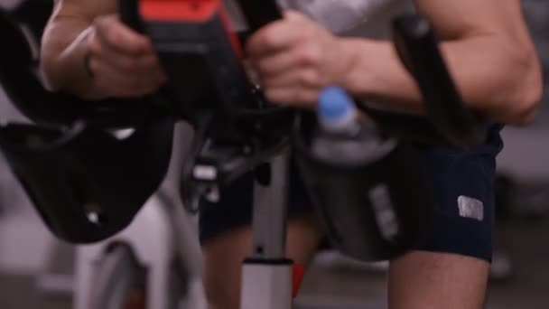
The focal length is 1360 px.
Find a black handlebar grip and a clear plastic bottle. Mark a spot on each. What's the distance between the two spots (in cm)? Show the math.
Black handlebar grip: at (436, 82), depth ≈ 141.4 cm
Clear plastic bottle: at (341, 129), depth ≈ 141.2 cm
Offset in the image plane ≈ 11.0 cm
Depth offset = 141.4 - 141.2 = 0.2 cm
Distance = √(offset in the image plane² + depth offset²) = √(11.0² + 0.2²) = 11.0 cm
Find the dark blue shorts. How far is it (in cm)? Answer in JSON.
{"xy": [449, 188], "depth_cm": 196.2}
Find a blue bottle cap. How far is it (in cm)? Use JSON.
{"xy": [334, 104], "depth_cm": 139.3}
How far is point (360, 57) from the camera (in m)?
1.491
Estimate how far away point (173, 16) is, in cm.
141.4
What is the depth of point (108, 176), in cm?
158.5
